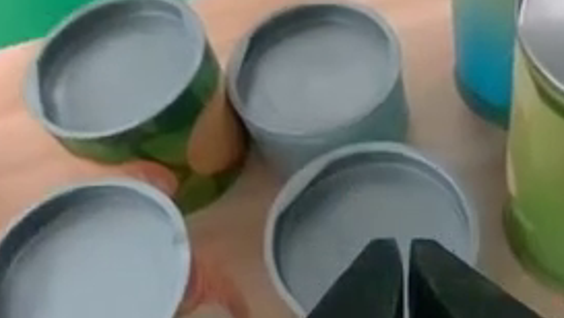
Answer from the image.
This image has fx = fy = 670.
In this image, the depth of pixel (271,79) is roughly 25.1 centimeters.
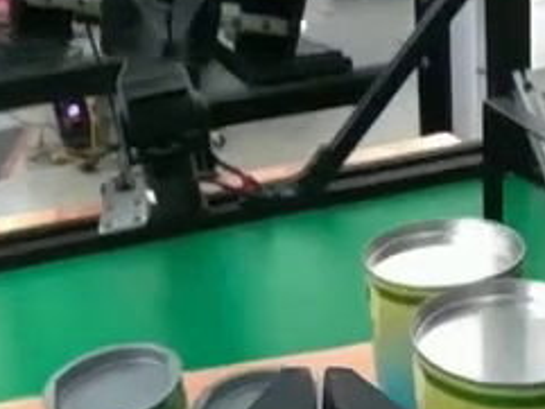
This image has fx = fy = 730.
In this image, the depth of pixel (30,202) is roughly 354.8 centimeters.
